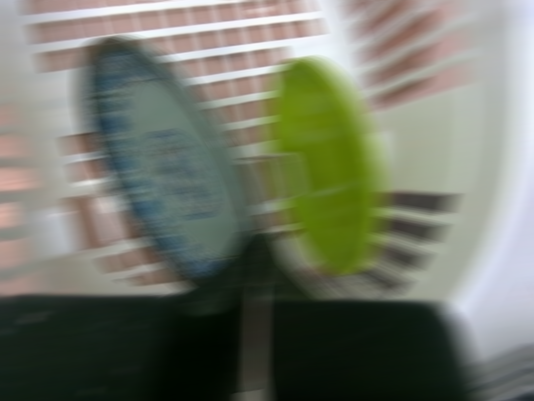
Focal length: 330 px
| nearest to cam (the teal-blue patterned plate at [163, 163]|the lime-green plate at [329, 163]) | The teal-blue patterned plate |
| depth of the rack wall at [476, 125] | 20.5 centimeters |
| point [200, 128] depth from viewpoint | 15.0 centimeters |
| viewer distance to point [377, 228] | 17.5 centimeters |
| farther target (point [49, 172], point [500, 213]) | Point [49, 172] |
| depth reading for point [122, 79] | 16.8 centimeters |
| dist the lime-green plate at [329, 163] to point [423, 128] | 8.2 centimeters |
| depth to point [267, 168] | 29.4 centimeters |
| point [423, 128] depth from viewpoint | 24.5 centimeters |
